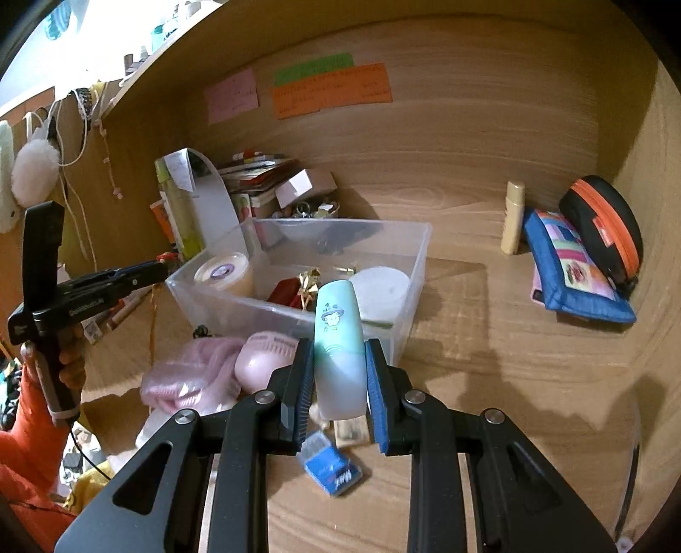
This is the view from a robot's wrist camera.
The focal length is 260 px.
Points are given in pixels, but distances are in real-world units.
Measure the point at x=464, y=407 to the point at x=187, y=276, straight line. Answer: ~0.310m
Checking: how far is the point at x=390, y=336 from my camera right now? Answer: ~0.158m
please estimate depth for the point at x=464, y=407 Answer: ~0.168m
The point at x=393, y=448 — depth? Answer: ~0.060m
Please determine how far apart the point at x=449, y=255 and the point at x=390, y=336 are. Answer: ~0.230m
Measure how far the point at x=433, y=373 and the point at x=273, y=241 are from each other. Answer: ~0.279m
